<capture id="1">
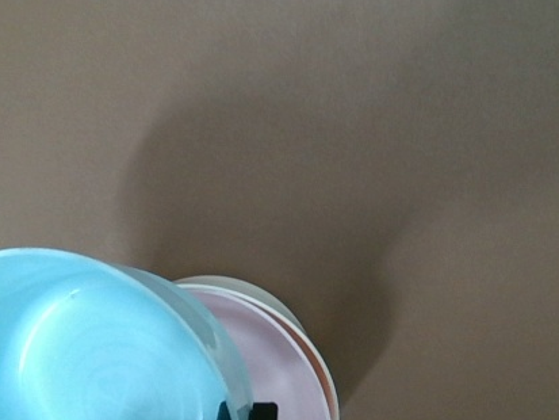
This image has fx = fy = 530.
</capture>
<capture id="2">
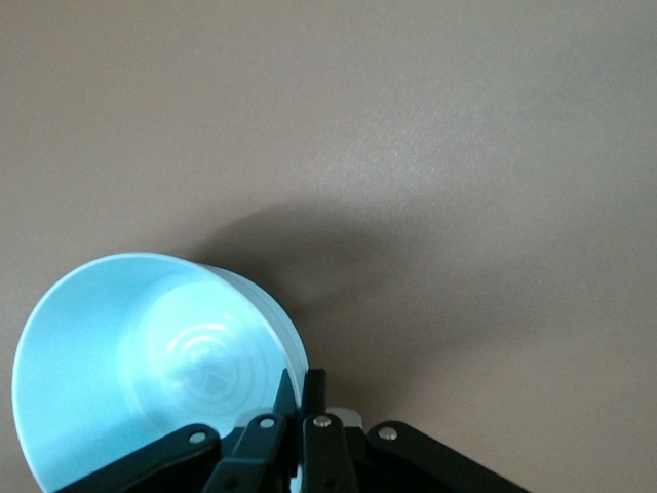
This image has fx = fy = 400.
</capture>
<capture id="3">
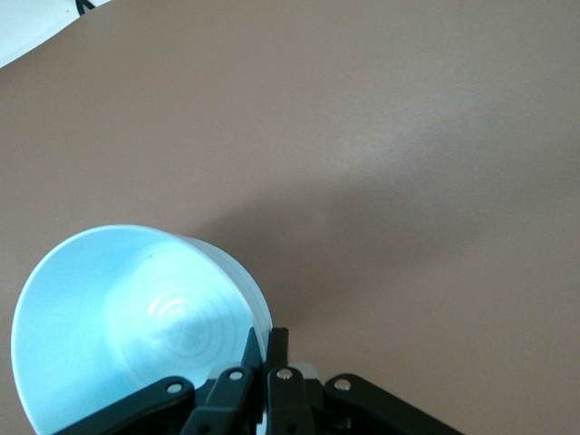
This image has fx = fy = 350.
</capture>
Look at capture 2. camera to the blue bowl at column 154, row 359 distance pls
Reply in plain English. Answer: Seen from the camera, the blue bowl at column 154, row 359 lies at a depth of 0.190 m.
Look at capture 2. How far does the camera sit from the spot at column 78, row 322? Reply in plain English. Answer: The picture puts the spot at column 78, row 322 at a depth of 0.161 m.
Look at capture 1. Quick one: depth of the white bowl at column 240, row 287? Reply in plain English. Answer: From the lens, the white bowl at column 240, row 287 is about 0.237 m away.
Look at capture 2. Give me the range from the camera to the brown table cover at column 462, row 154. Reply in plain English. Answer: From where the picture was taken, the brown table cover at column 462, row 154 is about 0.183 m away.
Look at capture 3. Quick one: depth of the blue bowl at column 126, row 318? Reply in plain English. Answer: The z-distance from the camera to the blue bowl at column 126, row 318 is 0.186 m.
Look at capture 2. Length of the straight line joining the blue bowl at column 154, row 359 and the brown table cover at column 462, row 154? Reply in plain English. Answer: The estimated distance from the brown table cover at column 462, row 154 to the blue bowl at column 154, row 359 is 0.175 m.
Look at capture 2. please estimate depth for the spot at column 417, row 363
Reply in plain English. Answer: Along the camera's viewing axis, the spot at column 417, row 363 is 0.194 m out.
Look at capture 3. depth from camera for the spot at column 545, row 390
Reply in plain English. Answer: From the look of it, the spot at column 545, row 390 is 0.325 m from the camera.
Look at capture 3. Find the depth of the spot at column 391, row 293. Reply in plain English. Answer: The picture puts the spot at column 391, row 293 at a depth of 0.336 m.
